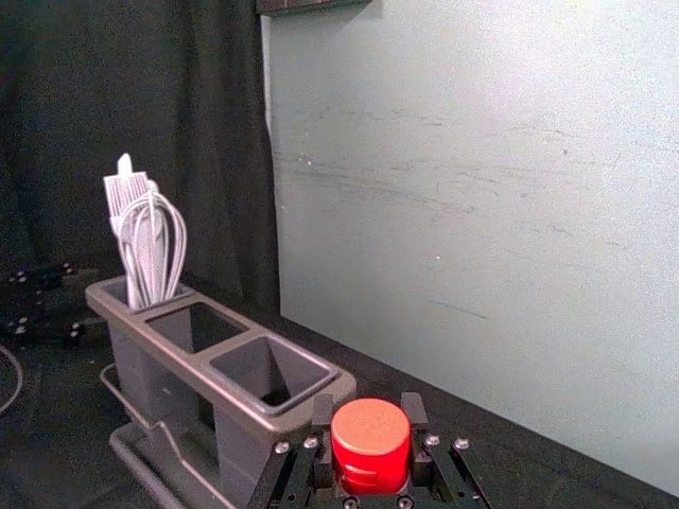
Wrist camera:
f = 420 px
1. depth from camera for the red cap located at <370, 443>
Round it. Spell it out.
Five inches
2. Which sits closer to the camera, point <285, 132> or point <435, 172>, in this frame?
Point <435, 172>
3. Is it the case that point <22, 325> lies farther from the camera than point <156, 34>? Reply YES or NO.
NO
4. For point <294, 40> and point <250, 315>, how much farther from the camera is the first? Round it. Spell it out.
Eight inches
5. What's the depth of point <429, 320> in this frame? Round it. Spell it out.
Thirty-two inches
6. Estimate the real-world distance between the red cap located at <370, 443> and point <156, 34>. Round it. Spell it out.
Thirty-four inches
